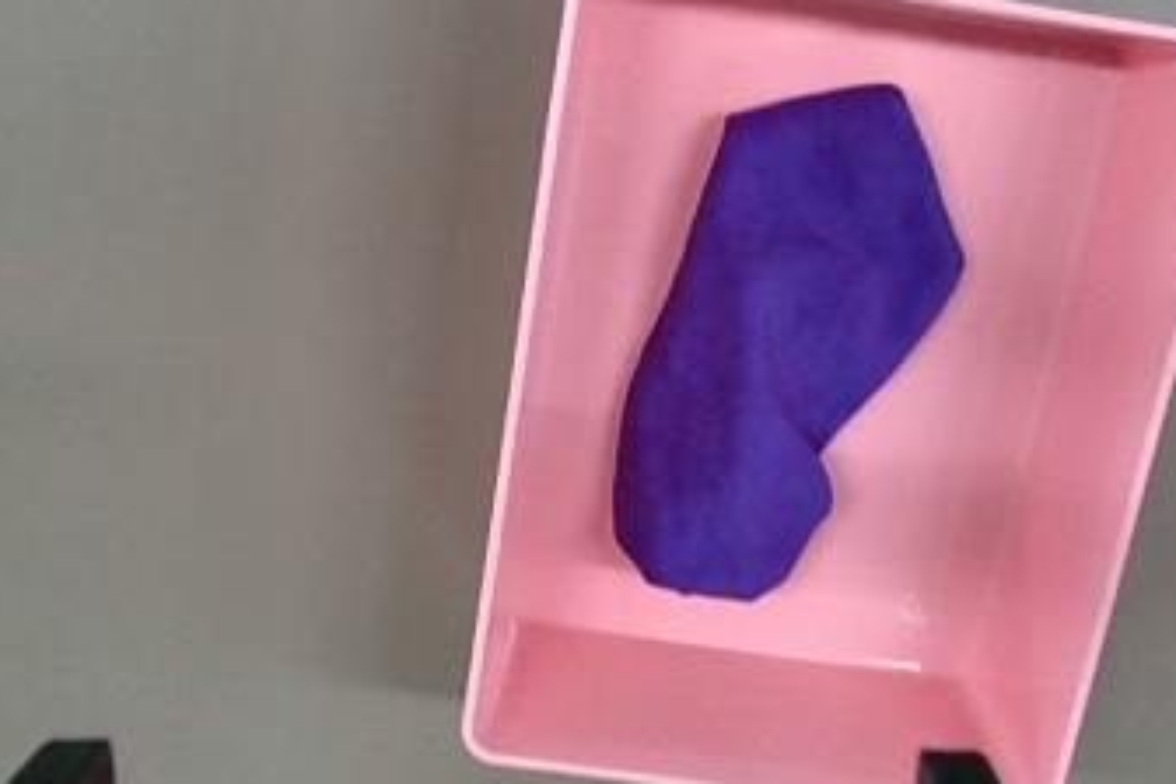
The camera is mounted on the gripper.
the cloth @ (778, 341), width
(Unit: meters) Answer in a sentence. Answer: A grasp on the cloth @ (778, 341) requires a jaw opening of about 0.099 m.
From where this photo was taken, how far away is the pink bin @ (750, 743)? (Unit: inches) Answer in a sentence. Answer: From the viewpoint of this photo, the pink bin @ (750, 743) is 22.3 in away.
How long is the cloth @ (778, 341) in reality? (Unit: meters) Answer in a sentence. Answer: The longest visible dimension of the cloth @ (778, 341) is 0.228 m.
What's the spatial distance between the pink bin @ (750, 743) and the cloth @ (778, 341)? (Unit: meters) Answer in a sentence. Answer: The 3D distance between the pink bin @ (750, 743) and the cloth @ (778, 341) comes to 0.169 m.
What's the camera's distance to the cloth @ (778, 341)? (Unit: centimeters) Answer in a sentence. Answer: The distance from the camera to the cloth @ (778, 341) is 56.6 cm.
